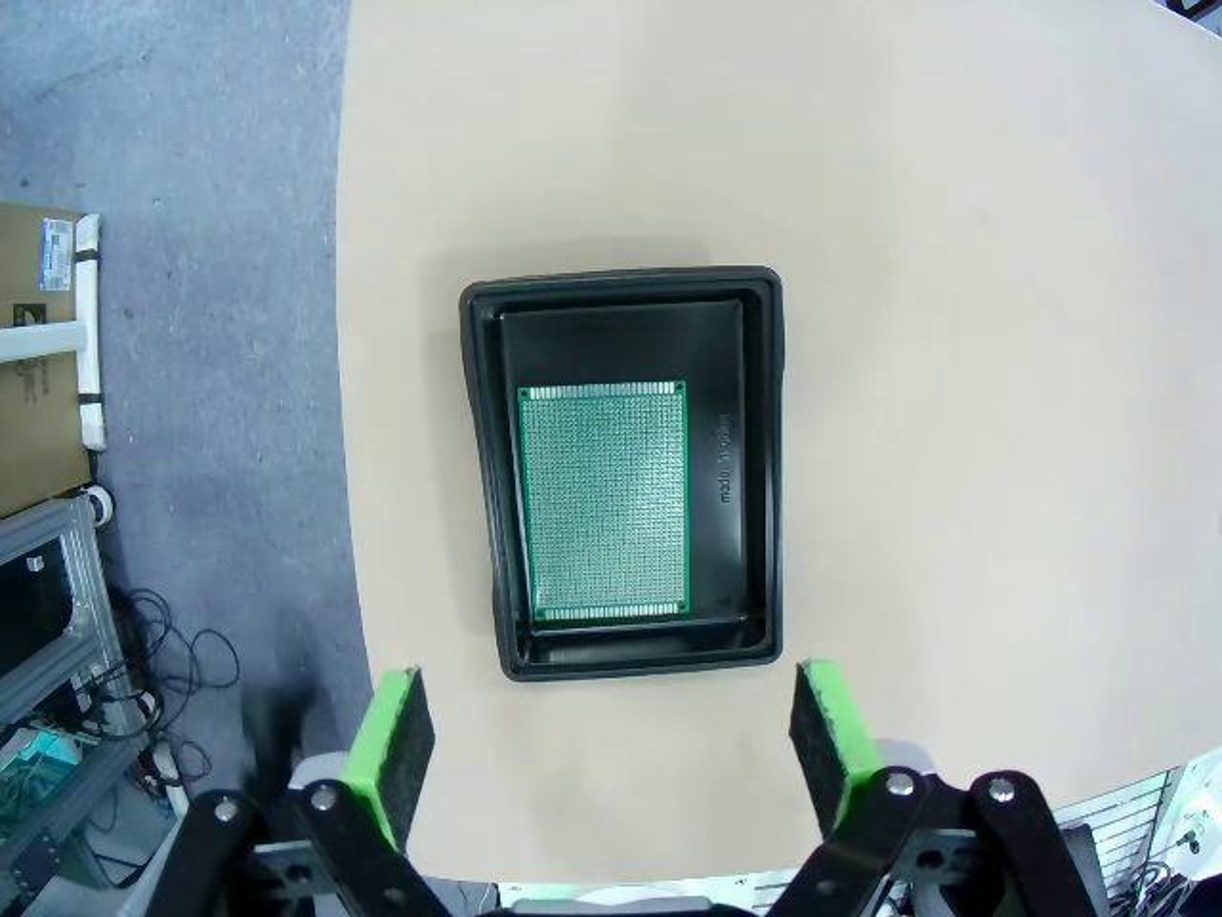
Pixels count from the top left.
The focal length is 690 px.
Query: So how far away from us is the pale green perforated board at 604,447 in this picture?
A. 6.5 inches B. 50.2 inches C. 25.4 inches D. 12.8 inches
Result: D.
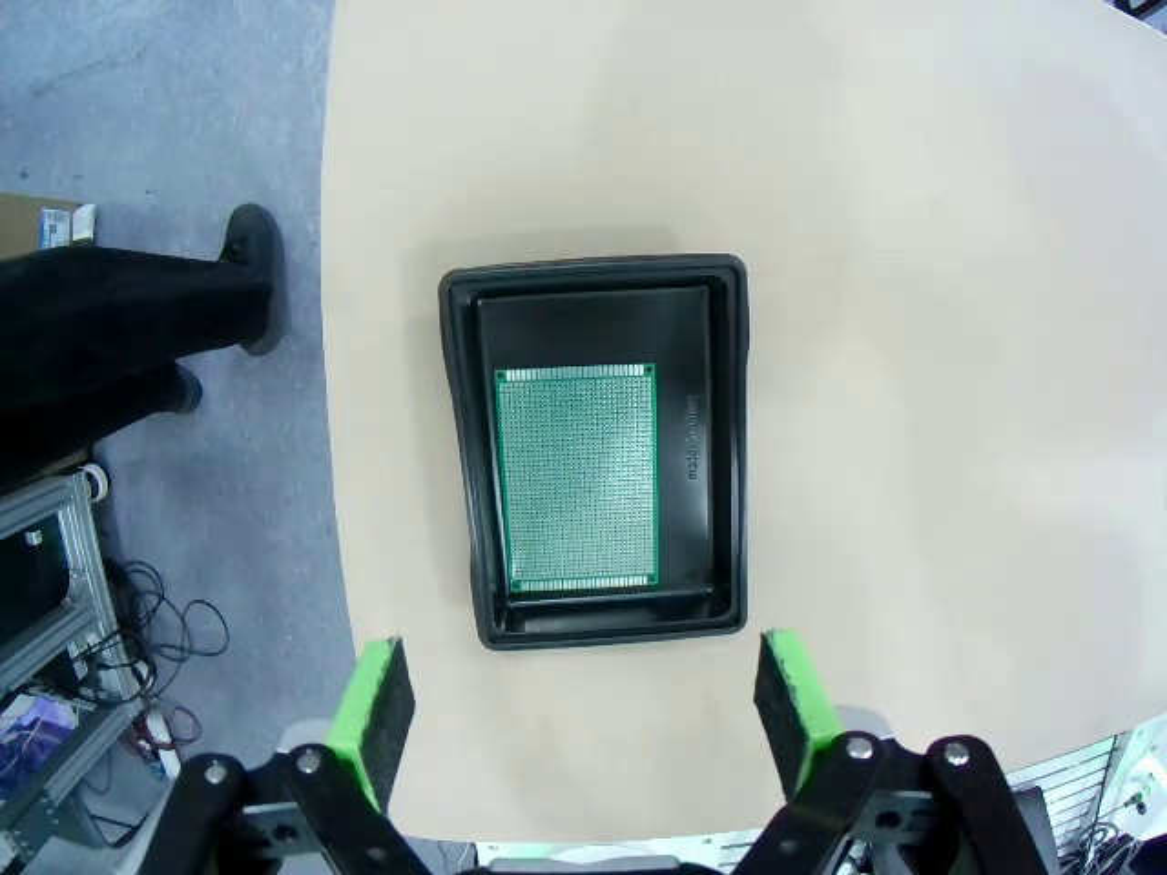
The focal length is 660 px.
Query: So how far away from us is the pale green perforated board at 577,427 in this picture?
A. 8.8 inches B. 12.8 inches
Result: B.
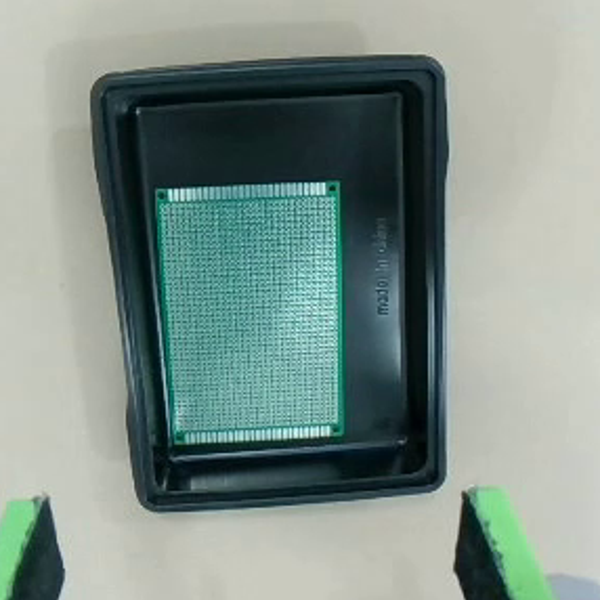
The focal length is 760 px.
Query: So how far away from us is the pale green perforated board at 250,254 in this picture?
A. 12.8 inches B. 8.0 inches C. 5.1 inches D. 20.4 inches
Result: A.
